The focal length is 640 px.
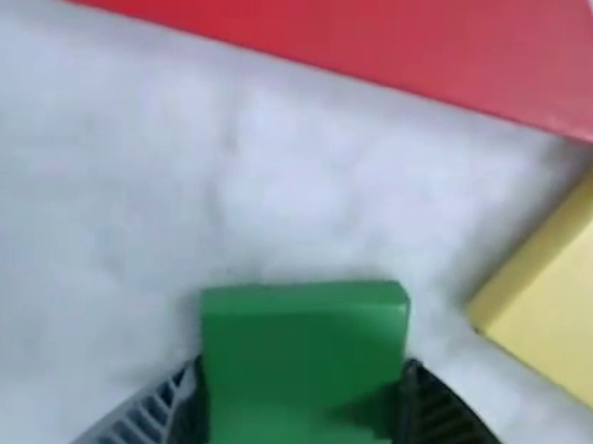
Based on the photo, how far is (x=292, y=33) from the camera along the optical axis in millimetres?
88

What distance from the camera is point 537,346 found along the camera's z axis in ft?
0.35

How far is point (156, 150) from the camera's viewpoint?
100mm

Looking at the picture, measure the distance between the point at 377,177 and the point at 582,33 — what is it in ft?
0.11

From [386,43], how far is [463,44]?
0.01 metres

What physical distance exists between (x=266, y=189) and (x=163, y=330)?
0.03 m

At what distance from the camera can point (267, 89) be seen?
98mm

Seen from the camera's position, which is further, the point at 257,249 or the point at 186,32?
the point at 257,249

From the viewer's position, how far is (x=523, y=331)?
106 millimetres

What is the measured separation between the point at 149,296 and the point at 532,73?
0.07 metres

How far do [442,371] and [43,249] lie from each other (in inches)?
2.90

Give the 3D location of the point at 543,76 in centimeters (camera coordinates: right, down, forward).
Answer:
(3.3, -2.0, 9.1)

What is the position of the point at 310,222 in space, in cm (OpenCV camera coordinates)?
(0.2, 0.0, 10.6)

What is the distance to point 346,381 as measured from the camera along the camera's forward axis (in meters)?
0.11

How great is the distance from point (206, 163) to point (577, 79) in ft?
0.18

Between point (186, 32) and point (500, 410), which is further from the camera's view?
point (500, 410)

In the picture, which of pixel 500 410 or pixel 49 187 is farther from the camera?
pixel 500 410

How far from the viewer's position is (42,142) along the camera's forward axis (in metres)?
0.10

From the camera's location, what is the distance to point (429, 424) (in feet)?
0.33

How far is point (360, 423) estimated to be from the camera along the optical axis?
0.372 ft

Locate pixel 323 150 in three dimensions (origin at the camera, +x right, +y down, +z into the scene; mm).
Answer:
(4, -11, 102)
